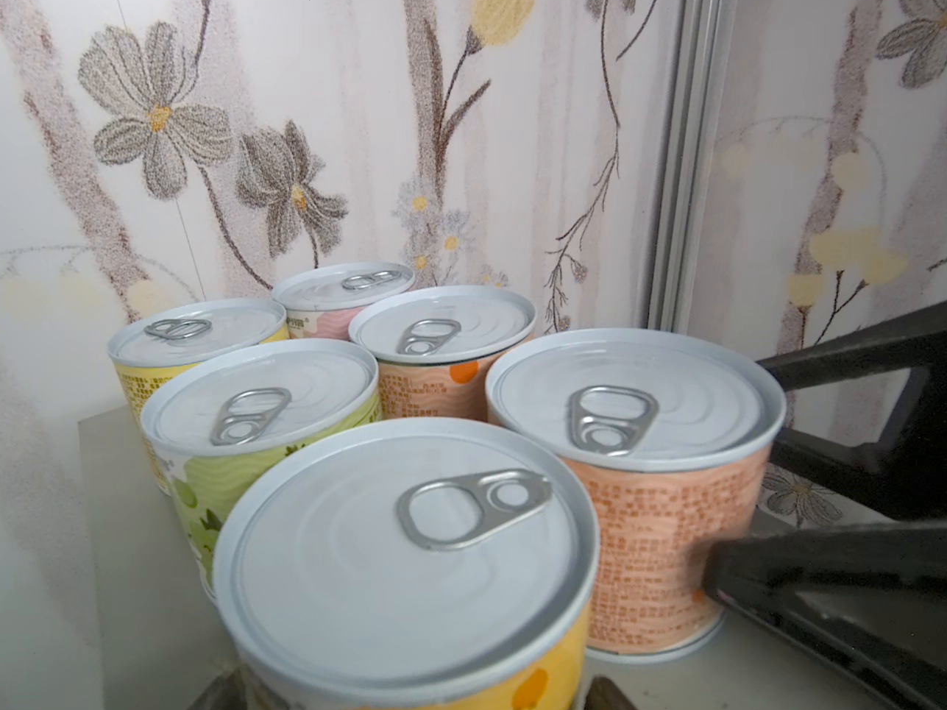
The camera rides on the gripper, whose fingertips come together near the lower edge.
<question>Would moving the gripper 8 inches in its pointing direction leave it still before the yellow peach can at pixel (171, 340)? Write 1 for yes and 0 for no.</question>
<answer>0</answer>
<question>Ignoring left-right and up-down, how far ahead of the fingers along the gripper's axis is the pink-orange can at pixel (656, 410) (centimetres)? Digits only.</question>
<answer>5.2</answer>
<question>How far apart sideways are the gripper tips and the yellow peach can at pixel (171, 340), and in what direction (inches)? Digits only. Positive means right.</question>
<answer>-4.0</answer>
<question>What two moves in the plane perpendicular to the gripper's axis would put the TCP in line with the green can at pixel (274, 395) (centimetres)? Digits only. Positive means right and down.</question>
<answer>(-4.2, -2.2)</answer>
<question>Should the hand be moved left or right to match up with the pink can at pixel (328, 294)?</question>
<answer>left</answer>
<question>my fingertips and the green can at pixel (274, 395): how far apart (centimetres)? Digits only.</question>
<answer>9.5</answer>
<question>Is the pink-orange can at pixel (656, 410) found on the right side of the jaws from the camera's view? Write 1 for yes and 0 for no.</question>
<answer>1</answer>
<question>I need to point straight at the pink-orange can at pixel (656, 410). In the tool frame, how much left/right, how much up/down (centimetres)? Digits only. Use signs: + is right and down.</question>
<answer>(6.5, -3.1)</answer>
